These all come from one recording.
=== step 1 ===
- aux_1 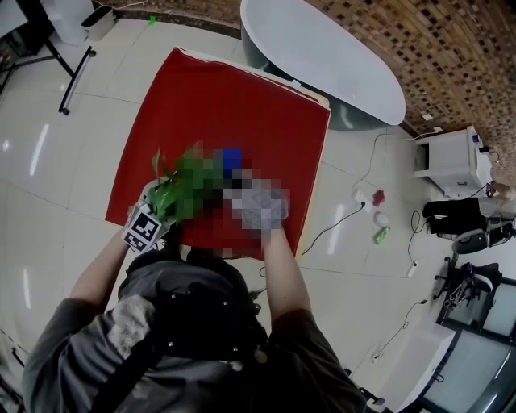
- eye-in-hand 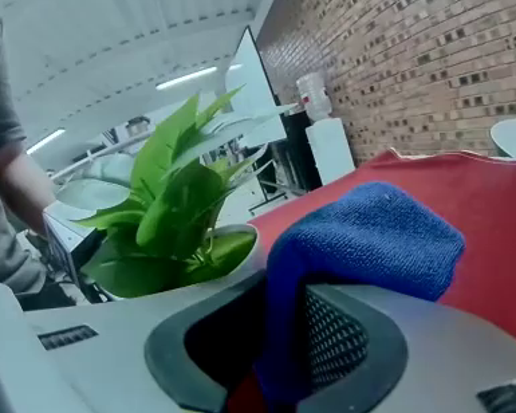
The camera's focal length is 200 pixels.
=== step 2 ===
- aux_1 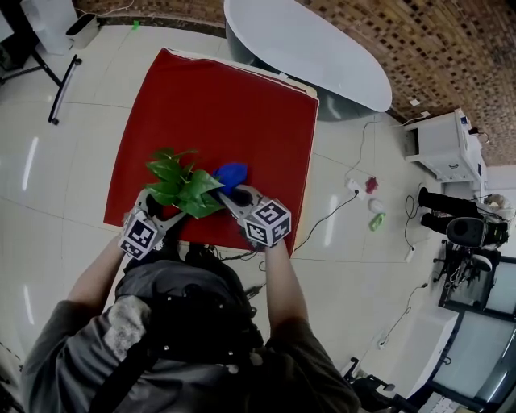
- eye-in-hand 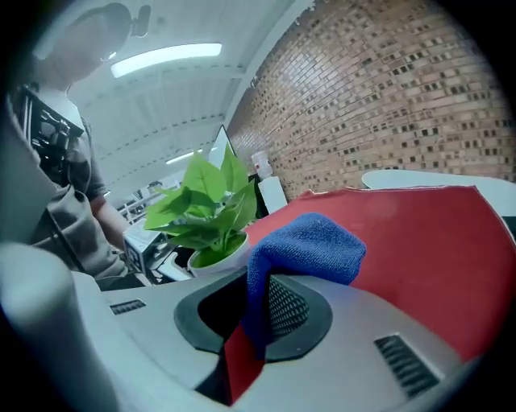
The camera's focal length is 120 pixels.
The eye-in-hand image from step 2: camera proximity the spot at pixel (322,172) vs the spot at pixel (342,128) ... the spot at pixel (342,128)
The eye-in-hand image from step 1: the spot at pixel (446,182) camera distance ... 24.7 centimetres
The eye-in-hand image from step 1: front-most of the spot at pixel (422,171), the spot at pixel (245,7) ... the spot at pixel (422,171)
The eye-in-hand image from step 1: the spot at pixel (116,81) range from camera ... 365.5 centimetres
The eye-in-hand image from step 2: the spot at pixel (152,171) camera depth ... 436.7 centimetres
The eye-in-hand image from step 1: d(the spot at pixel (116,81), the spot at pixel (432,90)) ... 564.2 centimetres
